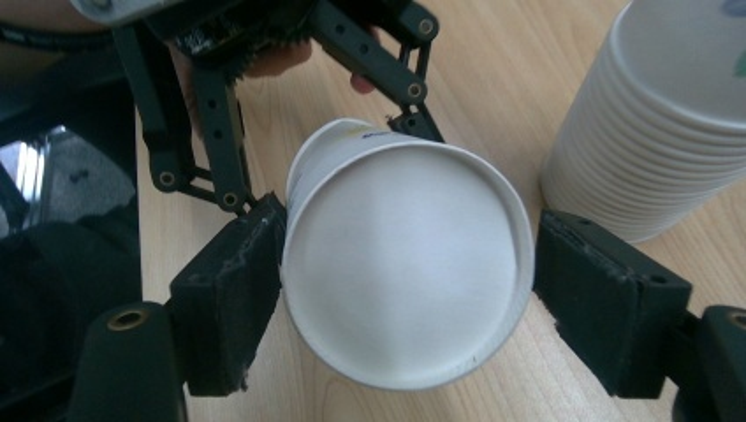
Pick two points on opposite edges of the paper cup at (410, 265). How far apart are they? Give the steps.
Physical span ≈ 5.2 cm
Opposite edges: (288, 232), (527, 297)
Apparent span = √((527 - 288)² + (297 - 232)²) = 248 px
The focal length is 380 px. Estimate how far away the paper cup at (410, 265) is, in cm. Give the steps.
Distance from the camera = focal length × physical span / apparent span = 380 × 5.2 / 248 = 8.0 cm
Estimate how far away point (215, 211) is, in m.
0.251
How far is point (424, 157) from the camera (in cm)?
7.7
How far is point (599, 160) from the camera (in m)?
0.163
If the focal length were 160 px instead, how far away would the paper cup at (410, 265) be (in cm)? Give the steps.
Distance from the camera = focal length × physical span / apparent span = 160 × 5.2 / 248 = 3.4 cm
